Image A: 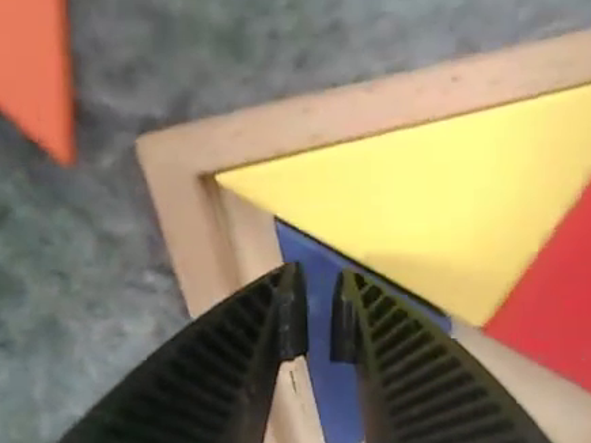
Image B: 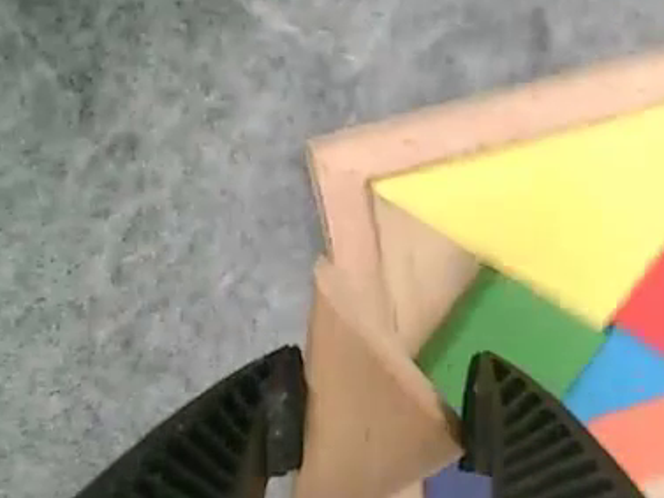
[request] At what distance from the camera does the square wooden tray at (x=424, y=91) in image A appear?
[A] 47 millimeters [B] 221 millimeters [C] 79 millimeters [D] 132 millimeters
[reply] D
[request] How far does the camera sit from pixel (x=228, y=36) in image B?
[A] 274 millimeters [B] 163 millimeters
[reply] B
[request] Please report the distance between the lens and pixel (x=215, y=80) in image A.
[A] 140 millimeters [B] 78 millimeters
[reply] A
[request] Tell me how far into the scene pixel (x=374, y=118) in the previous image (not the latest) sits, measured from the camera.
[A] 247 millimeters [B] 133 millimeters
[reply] B
